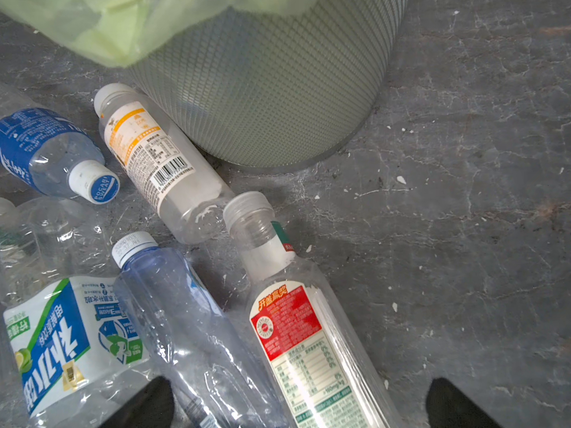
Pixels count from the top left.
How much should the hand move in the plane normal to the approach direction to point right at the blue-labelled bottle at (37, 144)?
left by 206 mm, up by 49 mm
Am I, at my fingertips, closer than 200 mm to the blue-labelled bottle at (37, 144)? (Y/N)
N
